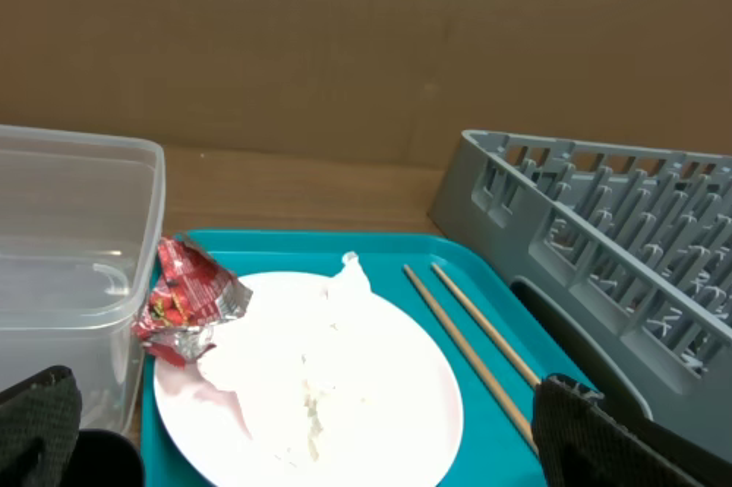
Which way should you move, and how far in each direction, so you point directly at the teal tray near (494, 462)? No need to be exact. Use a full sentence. For a straight-on approach to the teal tray near (494, 462), shift the end effector 11 cm right and 18 cm down.
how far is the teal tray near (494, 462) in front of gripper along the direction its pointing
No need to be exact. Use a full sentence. Along the gripper's pointing direction, the teal tray near (494, 462) lies ahead of the fingertips by 12 cm.
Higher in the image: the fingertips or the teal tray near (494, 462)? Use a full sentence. The fingertips are higher in the image.
